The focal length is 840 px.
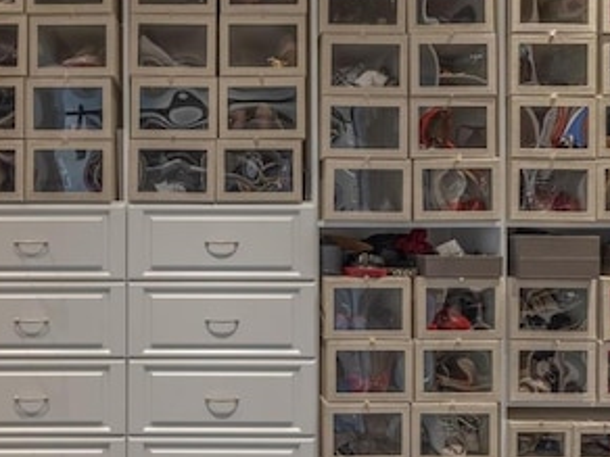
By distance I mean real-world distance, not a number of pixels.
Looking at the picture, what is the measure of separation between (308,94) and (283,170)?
9.9 inches

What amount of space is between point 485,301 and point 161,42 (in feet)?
4.28

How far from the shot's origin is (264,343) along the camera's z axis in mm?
2564

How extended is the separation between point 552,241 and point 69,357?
1.52 m

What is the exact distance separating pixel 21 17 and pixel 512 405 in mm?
1965

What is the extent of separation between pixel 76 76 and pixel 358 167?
2.98 feet

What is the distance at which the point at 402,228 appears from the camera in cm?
282

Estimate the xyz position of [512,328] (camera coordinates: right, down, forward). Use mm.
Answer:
(630, 307, 2673)

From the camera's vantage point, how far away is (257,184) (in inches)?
102

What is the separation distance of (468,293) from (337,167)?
1.90 feet

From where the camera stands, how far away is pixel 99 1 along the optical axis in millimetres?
2539

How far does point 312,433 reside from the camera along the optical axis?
258 cm

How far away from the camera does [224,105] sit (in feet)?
8.37

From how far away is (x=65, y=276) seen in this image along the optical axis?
249 centimetres

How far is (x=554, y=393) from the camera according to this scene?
107 inches

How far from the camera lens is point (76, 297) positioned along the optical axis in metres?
2.49

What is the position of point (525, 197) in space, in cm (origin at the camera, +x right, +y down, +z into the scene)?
(67, -10, 268)

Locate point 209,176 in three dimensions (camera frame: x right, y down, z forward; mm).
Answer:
(-293, -161, 2543)
